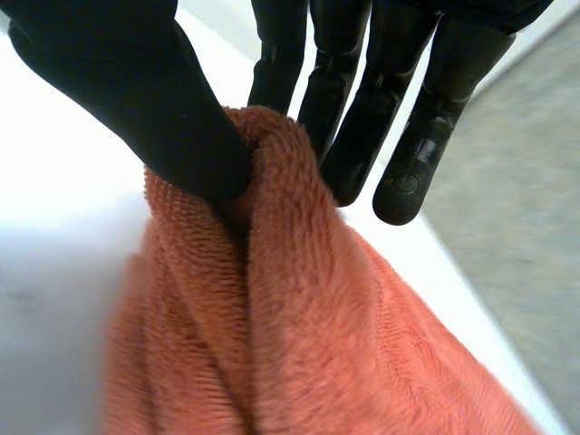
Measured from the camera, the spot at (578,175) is 23.3 inches away.
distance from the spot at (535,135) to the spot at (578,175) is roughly 4.1 inches
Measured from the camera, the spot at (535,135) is 25.6 inches away.
